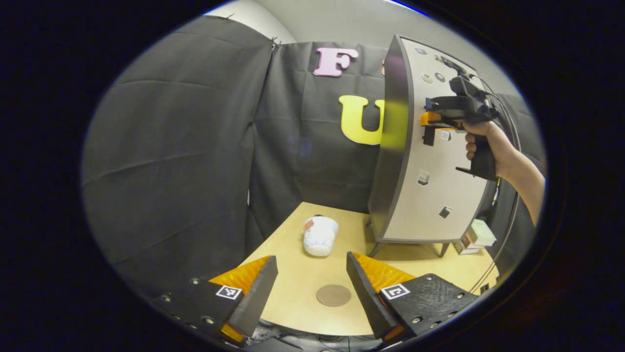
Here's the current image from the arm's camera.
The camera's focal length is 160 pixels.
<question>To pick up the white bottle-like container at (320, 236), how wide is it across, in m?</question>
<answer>Approximately 0.115m.</answer>
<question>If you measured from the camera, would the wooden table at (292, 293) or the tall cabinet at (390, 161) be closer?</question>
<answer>The wooden table, by the look of it.</answer>
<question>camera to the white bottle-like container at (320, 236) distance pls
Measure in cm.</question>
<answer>Approximately 49.2cm.</answer>
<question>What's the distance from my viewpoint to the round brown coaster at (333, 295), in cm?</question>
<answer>I'd say 32.2cm.</answer>
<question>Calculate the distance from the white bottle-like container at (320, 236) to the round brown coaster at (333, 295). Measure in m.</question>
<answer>I'd say 0.233m.</answer>
